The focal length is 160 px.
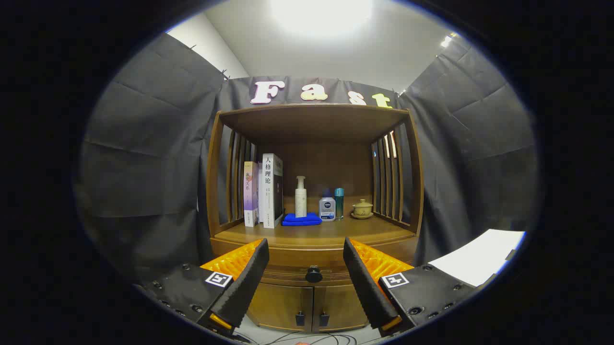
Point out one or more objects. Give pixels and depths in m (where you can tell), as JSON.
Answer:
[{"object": "round black knob", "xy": [313, 274]}, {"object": "countertop", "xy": [331, 233], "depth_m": 0.415}]

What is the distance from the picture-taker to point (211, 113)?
917mm

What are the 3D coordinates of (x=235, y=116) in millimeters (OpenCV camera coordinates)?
(-219, -209, 389)

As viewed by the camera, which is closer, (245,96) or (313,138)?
(313,138)

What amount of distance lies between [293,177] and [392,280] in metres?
0.64

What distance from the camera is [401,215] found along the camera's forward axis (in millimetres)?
414

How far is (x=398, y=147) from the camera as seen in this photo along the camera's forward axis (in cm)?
43.6

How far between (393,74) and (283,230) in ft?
7.24

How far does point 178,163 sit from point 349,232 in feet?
2.99

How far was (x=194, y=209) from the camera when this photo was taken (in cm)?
71.2

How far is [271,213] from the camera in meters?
0.47

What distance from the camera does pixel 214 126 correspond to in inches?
14.00

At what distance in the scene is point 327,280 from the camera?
300mm

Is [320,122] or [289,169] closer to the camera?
[320,122]

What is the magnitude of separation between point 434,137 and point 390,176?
0.87 m

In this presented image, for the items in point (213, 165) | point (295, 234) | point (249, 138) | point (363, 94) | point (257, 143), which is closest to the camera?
point (213, 165)

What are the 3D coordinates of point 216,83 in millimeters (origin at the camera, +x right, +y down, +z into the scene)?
(-797, -932, 899)

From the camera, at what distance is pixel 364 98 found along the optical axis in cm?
115.7
